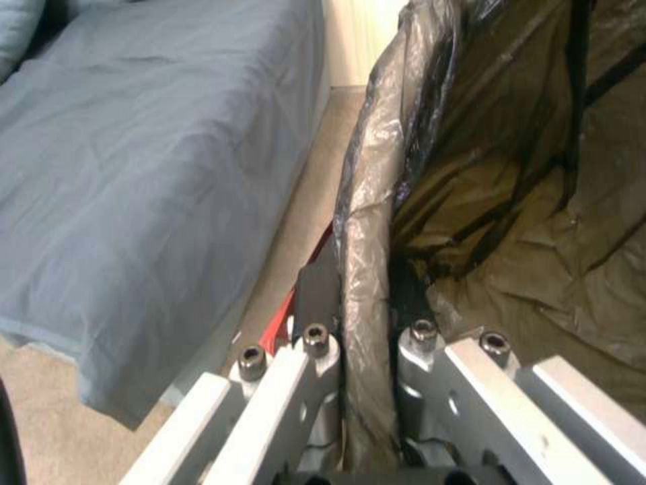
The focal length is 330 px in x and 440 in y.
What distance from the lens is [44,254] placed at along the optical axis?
39.0 cm

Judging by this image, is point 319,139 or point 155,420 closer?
point 155,420

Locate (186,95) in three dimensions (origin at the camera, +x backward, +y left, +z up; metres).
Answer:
(-0.531, 0.217, 0.185)

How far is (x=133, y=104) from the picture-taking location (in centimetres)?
55.8

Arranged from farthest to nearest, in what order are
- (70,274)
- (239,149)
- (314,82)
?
(314,82)
(239,149)
(70,274)

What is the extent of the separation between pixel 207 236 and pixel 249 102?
0.190 meters

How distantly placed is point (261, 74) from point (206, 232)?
0.248m

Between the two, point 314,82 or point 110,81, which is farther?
point 314,82

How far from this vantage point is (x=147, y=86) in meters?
0.583

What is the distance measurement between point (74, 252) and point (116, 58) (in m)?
0.460

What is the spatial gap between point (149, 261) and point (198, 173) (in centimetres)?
11.3

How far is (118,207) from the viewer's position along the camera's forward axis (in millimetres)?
410

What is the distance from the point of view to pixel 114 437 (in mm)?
591

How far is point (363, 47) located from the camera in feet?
3.018

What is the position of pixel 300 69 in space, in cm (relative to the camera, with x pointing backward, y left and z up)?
(-69.2, 4.4, 28.2)

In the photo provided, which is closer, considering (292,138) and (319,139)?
(292,138)

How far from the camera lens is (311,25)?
742 millimetres

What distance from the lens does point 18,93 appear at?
706 millimetres

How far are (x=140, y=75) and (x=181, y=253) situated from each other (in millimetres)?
353

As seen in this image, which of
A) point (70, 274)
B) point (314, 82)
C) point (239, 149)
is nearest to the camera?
point (70, 274)

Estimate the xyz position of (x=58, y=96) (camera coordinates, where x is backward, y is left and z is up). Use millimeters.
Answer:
(-651, 521, 227)

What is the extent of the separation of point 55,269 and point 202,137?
212 millimetres

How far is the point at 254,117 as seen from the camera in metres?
0.545
